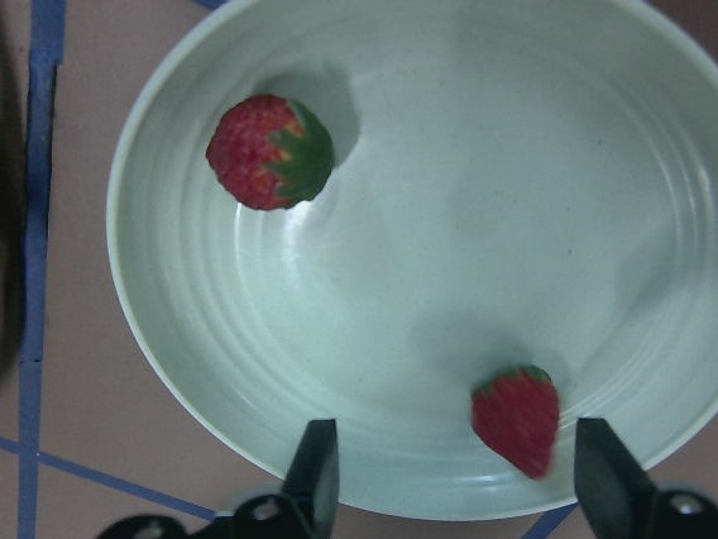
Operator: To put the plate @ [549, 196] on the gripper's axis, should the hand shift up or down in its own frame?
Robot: up
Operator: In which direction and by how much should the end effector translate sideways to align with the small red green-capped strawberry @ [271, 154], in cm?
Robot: left: 4.9
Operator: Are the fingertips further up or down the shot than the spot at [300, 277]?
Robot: down
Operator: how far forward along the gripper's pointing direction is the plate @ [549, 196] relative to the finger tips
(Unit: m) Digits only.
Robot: 0.033
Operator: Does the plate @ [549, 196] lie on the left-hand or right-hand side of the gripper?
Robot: right
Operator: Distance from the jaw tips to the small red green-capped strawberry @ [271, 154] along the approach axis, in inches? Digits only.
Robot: 0.4
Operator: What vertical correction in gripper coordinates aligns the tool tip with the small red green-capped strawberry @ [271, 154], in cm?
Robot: up: 7.6
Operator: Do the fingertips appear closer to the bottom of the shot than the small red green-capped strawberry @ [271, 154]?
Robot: yes
